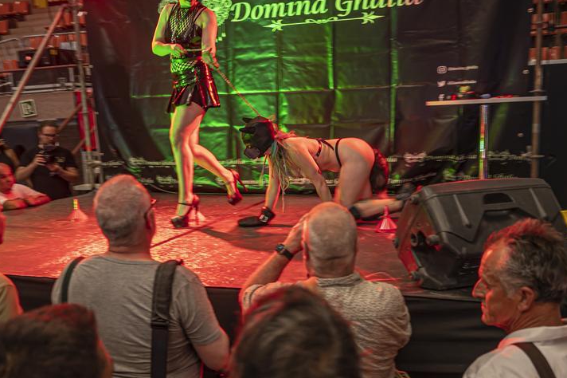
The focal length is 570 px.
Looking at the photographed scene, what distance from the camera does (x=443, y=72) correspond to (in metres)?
5.45

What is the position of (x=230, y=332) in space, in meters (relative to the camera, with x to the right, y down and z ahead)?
(-0.28, 0.76, 2.94)

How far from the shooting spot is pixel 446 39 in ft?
17.8

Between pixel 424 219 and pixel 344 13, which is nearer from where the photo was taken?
pixel 424 219

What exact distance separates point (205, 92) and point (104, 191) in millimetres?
2770

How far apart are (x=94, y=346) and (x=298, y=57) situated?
528 centimetres

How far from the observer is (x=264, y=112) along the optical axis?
6.16 metres

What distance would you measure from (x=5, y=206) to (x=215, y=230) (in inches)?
96.1

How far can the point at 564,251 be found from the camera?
61.7 inches

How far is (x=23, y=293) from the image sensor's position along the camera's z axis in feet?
10.7

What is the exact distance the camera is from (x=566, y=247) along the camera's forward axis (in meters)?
3.36

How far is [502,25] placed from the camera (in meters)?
5.21

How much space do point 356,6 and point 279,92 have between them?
1.13m

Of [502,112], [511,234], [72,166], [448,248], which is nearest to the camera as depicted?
[511,234]

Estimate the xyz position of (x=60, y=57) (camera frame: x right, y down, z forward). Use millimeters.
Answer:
(-3670, -2146, 9542)

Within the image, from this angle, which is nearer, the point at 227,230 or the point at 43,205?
the point at 227,230

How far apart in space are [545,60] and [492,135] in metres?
1.68

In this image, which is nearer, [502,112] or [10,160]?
[502,112]

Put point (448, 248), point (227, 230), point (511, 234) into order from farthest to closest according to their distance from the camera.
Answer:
point (227, 230) → point (448, 248) → point (511, 234)

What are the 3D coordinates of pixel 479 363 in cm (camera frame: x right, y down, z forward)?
(51, 46, 146)

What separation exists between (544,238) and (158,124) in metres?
5.60

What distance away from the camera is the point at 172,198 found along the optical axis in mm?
6309

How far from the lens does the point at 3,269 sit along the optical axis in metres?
3.33
